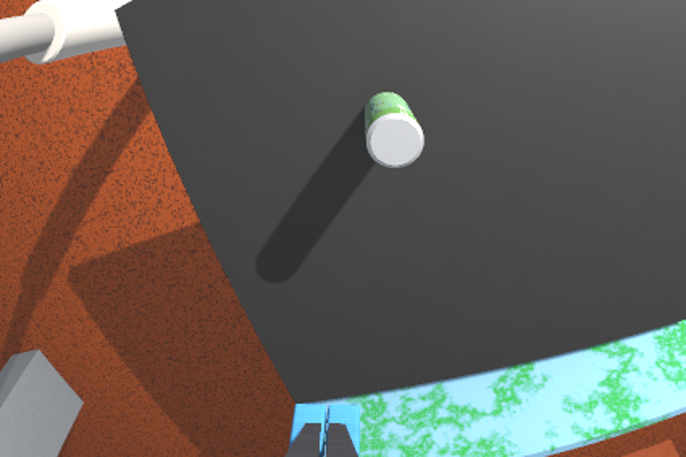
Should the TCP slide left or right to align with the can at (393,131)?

right

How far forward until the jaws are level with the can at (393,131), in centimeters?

approximately 29.0 centimeters

